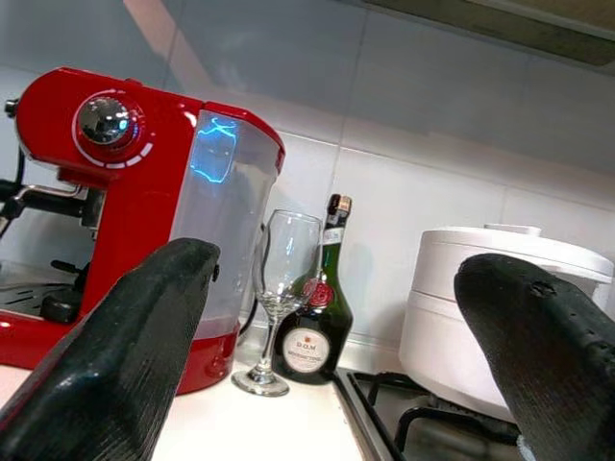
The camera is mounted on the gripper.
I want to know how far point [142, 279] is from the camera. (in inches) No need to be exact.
3 inches
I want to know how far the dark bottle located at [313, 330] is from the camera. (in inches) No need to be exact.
19 inches
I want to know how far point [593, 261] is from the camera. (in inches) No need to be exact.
14 inches
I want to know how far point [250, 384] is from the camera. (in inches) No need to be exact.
16 inches
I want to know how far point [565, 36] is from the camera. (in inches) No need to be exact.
23 inches
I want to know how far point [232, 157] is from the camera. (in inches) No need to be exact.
15 inches
